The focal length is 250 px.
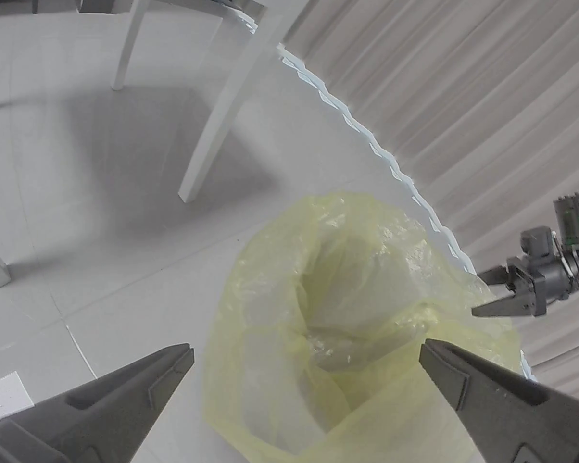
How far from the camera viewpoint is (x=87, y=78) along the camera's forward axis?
44.6cm

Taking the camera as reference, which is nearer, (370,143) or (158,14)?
(158,14)

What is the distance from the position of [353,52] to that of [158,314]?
157.6cm

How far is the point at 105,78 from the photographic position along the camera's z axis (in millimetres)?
479

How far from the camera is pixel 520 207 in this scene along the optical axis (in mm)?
970

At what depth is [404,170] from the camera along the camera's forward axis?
129.4 cm

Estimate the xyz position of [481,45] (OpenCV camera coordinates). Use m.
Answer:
(0.931, -0.903, 0.821)

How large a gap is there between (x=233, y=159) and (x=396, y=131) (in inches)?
40.73

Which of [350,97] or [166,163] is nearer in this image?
[166,163]

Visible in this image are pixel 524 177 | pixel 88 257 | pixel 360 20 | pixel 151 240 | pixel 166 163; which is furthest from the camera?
pixel 360 20

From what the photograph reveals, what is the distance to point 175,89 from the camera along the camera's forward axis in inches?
24.10

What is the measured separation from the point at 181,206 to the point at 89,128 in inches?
10.30

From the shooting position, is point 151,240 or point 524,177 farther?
point 524,177

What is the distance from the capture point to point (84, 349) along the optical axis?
9.58 inches

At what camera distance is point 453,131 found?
1.071 meters

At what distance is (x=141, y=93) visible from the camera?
52.6cm

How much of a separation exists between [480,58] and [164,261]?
4.991 feet

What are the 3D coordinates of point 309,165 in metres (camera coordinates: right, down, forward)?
(0.067, -0.217, 0.796)

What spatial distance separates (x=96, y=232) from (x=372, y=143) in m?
1.386

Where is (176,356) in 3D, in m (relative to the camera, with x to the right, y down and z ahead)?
(-0.039, 0.043, 0.077)

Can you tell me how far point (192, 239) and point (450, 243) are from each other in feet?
4.475

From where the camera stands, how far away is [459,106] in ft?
3.362

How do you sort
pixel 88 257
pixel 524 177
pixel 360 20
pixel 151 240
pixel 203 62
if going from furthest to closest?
pixel 360 20
pixel 524 177
pixel 203 62
pixel 151 240
pixel 88 257
